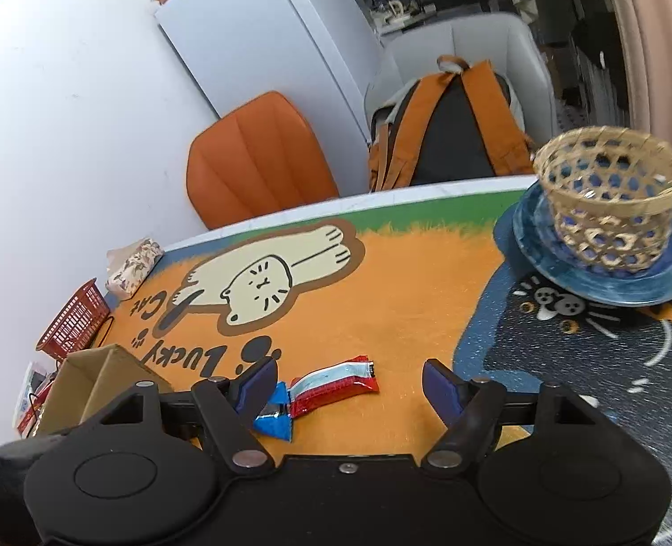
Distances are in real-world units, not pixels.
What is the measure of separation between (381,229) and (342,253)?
49 mm

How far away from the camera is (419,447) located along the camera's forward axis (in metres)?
0.176

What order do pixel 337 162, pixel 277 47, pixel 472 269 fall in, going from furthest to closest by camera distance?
1. pixel 337 162
2. pixel 277 47
3. pixel 472 269

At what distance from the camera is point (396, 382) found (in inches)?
8.57

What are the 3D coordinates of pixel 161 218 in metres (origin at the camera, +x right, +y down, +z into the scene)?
(-0.560, -0.177, 0.954)

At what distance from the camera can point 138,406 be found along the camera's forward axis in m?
0.078

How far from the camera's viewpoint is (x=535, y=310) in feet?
0.660

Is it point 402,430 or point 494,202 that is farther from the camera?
point 494,202

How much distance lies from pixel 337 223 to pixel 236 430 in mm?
357

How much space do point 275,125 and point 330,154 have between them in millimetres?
223

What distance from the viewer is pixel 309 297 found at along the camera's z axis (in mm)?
329

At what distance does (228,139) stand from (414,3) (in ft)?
7.467

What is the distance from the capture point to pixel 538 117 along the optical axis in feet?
1.534

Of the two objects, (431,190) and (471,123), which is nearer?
(431,190)

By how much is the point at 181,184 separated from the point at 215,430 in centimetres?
111.9

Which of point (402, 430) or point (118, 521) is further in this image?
point (402, 430)

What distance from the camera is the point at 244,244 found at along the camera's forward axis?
50.0 cm

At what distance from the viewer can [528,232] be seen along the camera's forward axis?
0.701ft

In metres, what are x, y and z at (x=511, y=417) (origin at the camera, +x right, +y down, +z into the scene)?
(0.052, 0.043, 0.083)

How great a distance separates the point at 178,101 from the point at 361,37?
0.689 m

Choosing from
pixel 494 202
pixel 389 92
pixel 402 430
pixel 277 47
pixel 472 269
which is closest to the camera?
pixel 402 430

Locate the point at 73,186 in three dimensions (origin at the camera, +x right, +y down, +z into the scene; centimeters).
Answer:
(-74.6, -25.0, 69.9)

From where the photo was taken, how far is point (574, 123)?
146.8 centimetres
